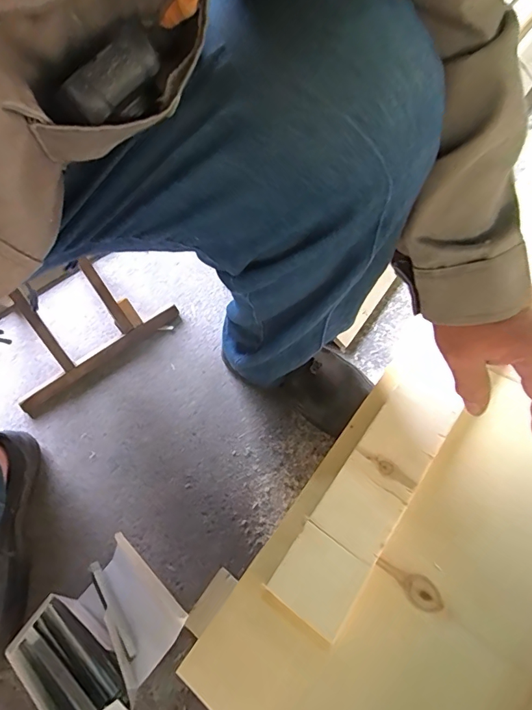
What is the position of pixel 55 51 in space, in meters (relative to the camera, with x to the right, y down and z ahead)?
(-0.092, -0.133, 0.174)

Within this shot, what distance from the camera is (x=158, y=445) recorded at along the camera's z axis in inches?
24.69

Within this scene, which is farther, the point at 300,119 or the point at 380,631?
the point at 380,631

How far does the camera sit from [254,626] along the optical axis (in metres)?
0.427

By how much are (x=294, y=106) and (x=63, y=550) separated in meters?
0.583

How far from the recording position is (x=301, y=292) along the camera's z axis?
0.374 m

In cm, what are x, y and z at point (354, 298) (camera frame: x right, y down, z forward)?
(8.6, -5.6, 42.0)

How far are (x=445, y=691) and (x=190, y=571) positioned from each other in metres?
0.294

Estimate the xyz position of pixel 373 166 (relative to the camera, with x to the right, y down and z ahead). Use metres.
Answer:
(0.058, -0.103, 0.231)

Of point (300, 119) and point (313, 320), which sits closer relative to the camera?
point (300, 119)

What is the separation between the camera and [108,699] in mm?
435

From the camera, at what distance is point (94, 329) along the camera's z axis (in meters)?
0.706

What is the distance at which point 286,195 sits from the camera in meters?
0.246

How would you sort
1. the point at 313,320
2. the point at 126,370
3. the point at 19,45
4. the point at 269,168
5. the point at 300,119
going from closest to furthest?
1. the point at 19,45
2. the point at 300,119
3. the point at 269,168
4. the point at 313,320
5. the point at 126,370

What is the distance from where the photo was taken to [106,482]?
0.601 m

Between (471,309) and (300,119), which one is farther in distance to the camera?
(471,309)

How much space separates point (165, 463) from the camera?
0.614 metres

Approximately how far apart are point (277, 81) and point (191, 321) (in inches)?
20.89

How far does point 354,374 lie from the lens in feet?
2.056

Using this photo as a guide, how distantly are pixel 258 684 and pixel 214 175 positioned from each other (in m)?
0.432

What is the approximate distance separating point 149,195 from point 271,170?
97 mm

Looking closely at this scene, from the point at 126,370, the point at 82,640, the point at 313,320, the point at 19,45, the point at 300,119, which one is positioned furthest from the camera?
the point at 126,370

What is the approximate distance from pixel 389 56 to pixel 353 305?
9.90 inches
